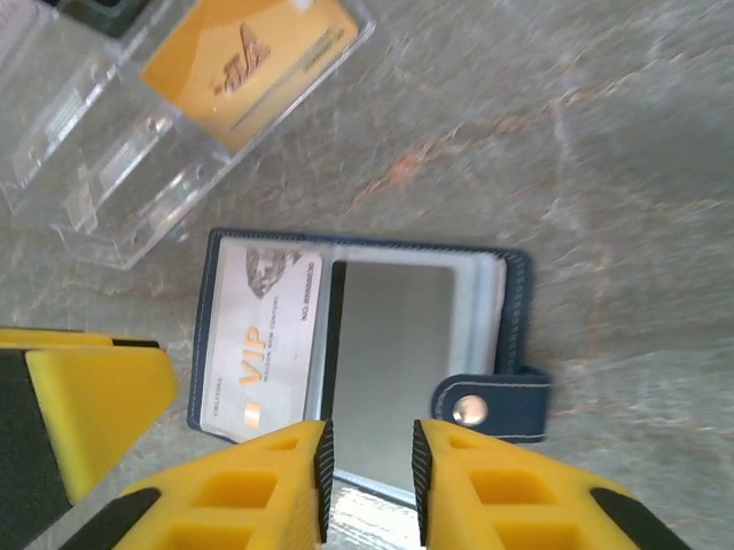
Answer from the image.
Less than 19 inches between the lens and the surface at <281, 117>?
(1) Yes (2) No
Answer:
(1) Yes
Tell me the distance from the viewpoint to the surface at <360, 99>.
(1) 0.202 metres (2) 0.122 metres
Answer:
(1) 0.202 metres
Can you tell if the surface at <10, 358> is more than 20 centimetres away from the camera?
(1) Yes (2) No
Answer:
(2) No
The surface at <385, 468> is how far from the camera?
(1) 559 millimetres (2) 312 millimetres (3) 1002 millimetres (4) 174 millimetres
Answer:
(4) 174 millimetres
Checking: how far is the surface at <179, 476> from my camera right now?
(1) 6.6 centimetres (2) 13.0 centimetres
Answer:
(1) 6.6 centimetres
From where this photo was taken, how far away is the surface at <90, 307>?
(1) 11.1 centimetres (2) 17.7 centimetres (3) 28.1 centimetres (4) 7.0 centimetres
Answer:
(3) 28.1 centimetres
